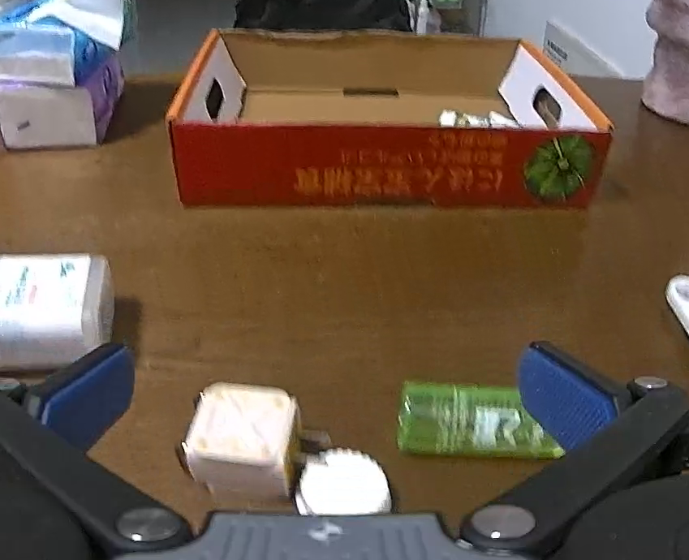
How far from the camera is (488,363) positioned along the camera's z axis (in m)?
0.332

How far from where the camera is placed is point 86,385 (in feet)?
0.375

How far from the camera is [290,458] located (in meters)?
0.251

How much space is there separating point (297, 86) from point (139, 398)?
409mm

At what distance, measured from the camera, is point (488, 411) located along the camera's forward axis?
10.57 inches

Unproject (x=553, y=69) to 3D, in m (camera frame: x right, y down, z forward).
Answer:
(0.197, -0.192, 0.519)

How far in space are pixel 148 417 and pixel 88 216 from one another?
0.656 feet

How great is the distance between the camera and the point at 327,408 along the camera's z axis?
1.002 feet

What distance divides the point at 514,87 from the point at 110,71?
0.414 metres

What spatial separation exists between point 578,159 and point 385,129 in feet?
0.496

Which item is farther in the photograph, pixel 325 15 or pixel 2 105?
pixel 325 15

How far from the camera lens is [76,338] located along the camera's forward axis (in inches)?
11.46

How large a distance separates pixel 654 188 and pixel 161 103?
0.488m

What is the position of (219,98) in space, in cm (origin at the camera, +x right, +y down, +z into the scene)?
(-11.1, -15.9, 51.3)

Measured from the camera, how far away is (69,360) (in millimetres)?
299

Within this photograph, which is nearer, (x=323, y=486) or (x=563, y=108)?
(x=323, y=486)

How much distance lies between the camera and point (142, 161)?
492 millimetres

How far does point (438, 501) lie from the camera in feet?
0.864

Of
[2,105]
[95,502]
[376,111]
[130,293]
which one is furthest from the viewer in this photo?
[376,111]

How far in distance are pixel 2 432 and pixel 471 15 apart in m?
2.166

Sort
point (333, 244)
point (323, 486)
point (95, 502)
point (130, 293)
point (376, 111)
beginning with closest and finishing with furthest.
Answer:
point (95, 502) → point (323, 486) → point (130, 293) → point (333, 244) → point (376, 111)

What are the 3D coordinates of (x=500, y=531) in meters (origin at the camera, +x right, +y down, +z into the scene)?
(0.017, 0.029, 0.063)

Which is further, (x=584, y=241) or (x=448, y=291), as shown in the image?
(x=584, y=241)
